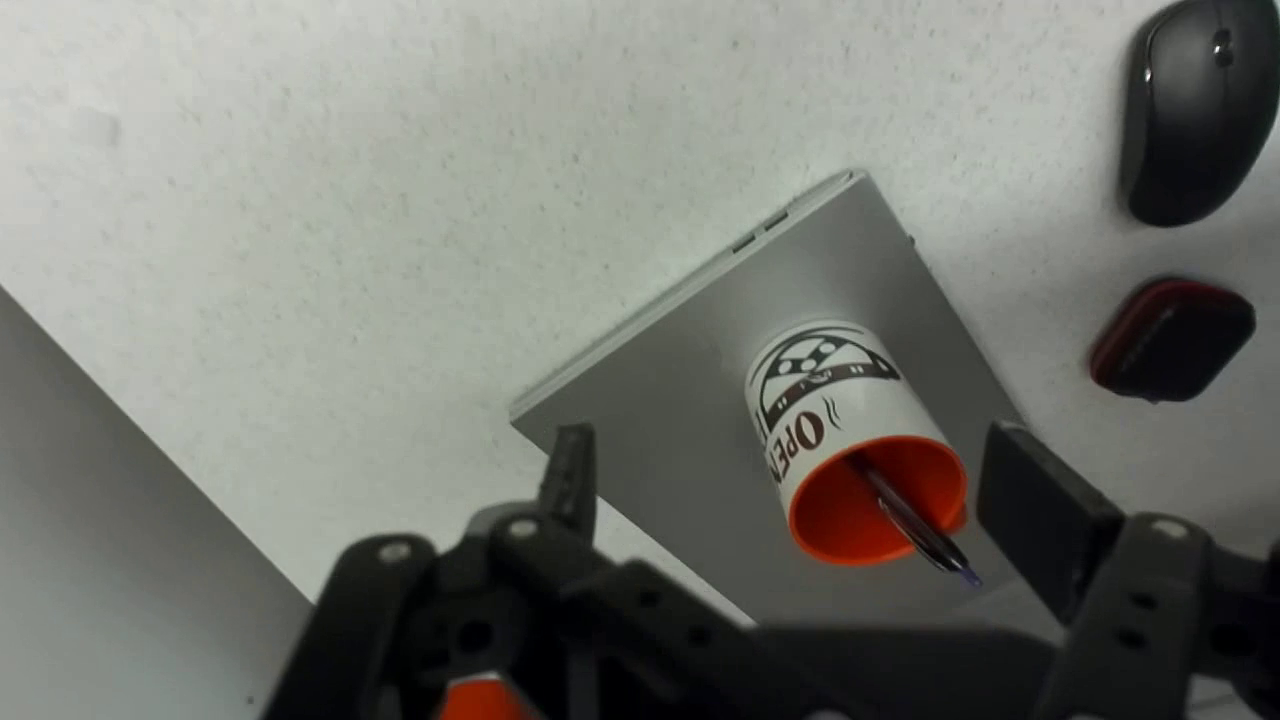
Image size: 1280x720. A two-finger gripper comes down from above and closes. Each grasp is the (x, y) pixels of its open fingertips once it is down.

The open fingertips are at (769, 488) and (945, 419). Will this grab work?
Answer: Yes

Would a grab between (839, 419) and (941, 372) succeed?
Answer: No

